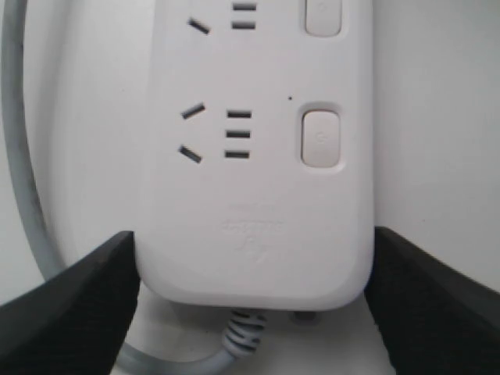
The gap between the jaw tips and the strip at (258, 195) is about 3 cm.
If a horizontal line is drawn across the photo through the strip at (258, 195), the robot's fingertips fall below it.
